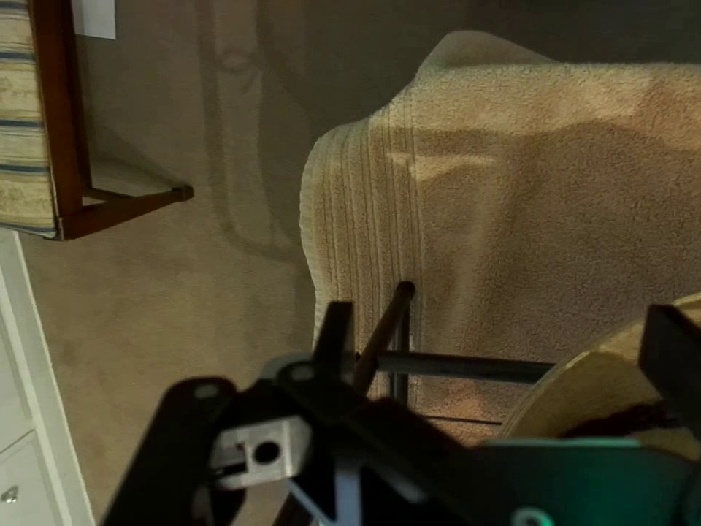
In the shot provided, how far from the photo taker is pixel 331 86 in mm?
1181

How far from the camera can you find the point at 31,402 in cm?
154.1

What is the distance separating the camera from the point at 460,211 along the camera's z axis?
17.52 inches

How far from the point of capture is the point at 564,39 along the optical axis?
1031 millimetres

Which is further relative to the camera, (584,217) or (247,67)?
(247,67)

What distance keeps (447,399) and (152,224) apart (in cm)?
110.1

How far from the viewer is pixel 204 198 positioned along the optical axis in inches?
52.77

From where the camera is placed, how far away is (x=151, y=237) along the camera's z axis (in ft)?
4.626

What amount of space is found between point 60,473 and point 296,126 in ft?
4.059

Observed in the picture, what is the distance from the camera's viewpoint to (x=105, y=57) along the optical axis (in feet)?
4.240

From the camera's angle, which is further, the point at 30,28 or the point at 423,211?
the point at 30,28

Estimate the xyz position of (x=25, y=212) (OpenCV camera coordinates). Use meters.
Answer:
(-0.542, -0.085, 0.950)

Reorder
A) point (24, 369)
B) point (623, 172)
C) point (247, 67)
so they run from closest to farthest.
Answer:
point (623, 172) → point (247, 67) → point (24, 369)

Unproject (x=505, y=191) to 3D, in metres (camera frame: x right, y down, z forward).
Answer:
(0.126, -0.058, 0.425)

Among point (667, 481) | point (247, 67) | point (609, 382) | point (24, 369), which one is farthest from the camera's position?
point (24, 369)

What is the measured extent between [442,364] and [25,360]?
152.3cm

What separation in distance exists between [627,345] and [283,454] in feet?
0.786

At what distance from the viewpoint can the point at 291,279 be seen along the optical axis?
4.404ft

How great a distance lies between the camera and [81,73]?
1318 millimetres

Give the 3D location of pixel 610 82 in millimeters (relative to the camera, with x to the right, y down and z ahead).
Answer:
(196, -136, 392)

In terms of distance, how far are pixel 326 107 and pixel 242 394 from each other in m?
1.143

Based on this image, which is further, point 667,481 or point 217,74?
point 217,74

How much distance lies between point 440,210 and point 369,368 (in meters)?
0.171
